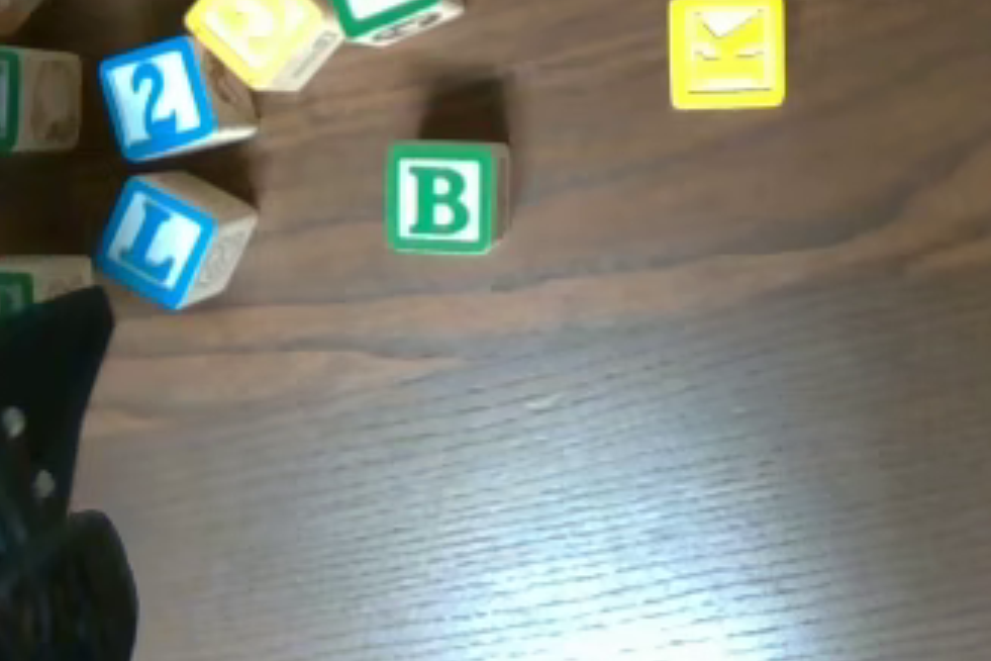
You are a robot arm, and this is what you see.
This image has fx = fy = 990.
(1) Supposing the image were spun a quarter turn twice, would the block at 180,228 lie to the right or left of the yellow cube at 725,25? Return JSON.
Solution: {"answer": "right"}
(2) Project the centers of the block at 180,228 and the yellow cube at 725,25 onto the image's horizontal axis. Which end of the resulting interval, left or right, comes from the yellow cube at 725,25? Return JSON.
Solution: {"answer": "right"}
